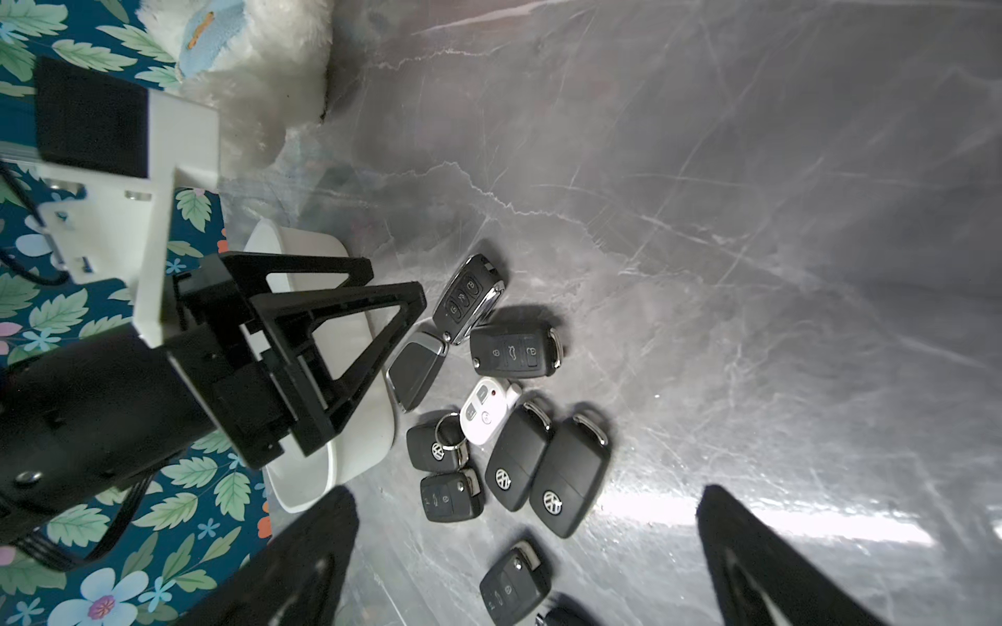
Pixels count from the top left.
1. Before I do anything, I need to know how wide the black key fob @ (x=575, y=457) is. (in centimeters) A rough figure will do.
3 cm.
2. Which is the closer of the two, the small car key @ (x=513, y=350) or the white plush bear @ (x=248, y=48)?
The small car key.
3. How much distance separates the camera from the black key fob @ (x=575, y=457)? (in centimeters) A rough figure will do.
20 cm.
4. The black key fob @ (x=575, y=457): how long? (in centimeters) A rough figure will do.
7 cm.
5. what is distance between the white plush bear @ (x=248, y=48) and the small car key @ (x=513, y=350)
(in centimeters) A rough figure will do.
33 cm.
